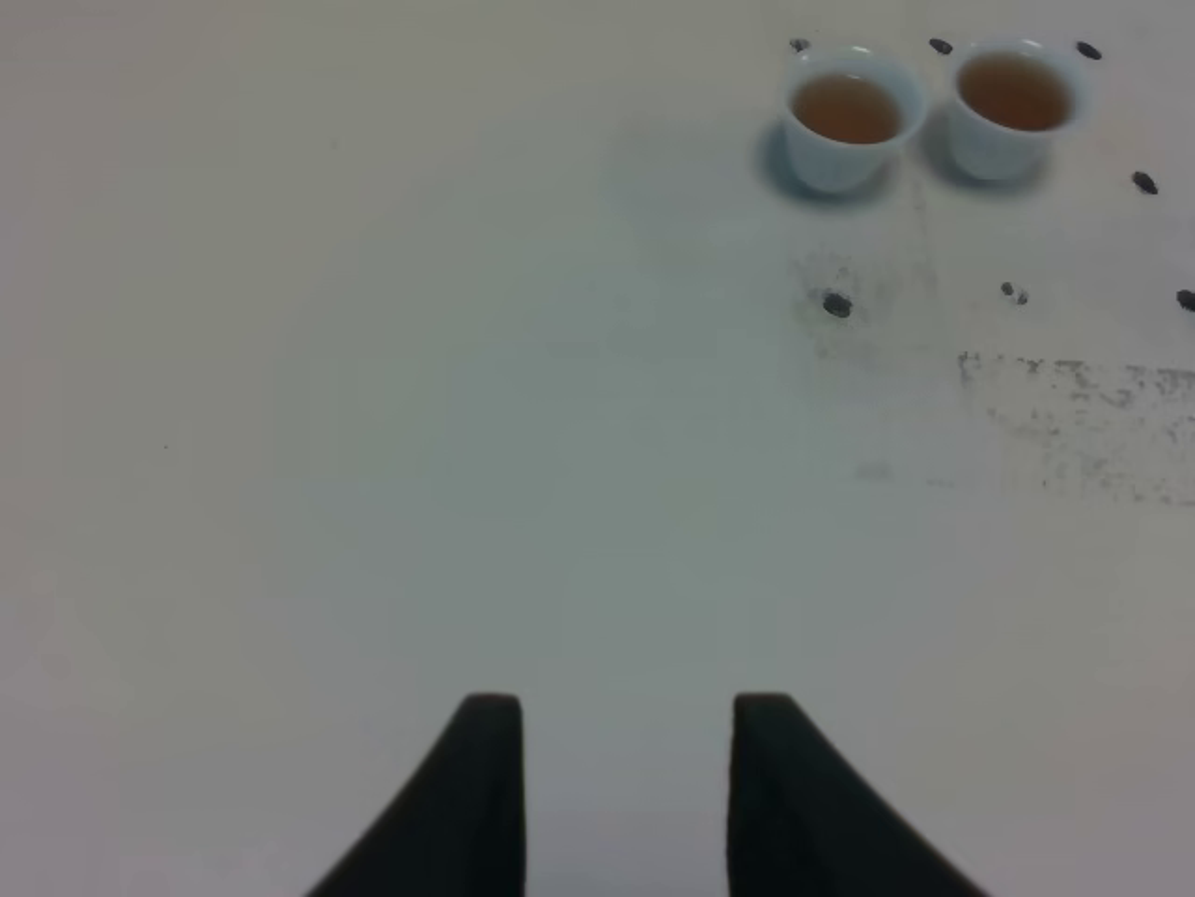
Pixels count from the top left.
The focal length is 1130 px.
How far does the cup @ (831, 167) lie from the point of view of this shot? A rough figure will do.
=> 45 centimetres.
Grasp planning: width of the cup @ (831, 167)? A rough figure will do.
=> 5 centimetres.
